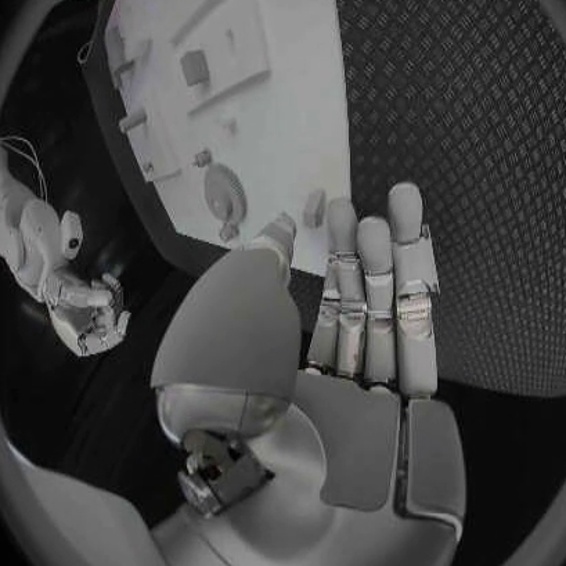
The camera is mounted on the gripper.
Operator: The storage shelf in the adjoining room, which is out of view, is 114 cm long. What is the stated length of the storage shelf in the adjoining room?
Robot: 114 cm
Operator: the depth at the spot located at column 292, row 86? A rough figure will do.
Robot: Its depth is about 10 cm.
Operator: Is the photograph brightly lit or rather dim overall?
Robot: Rather dim overall
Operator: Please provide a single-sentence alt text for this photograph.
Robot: A robotic hand with jointed fingers extends towards a table holding several small objects, with another robotic hand visible to the left.
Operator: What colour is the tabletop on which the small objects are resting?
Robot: The tabletop appears white or light grey.
